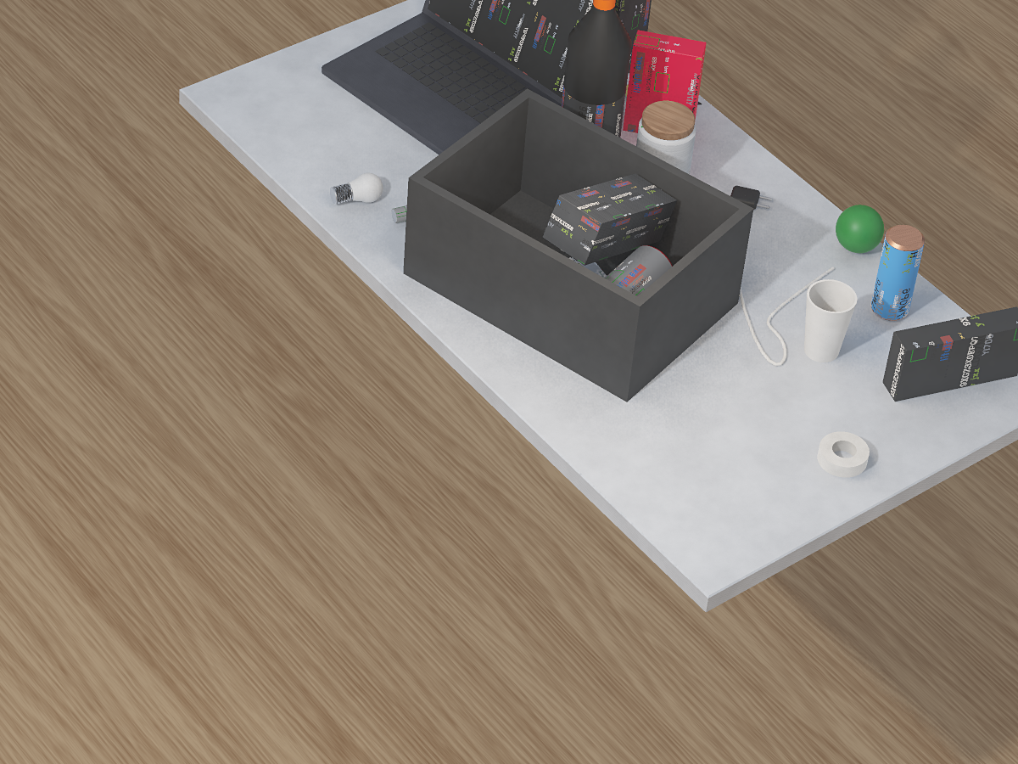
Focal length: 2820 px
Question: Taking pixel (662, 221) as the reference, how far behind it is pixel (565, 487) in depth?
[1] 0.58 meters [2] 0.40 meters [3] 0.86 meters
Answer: [3] 0.86 meters

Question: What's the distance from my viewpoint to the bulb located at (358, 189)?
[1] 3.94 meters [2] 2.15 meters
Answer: [1] 3.94 meters

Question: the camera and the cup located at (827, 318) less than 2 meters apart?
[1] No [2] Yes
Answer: [1] No

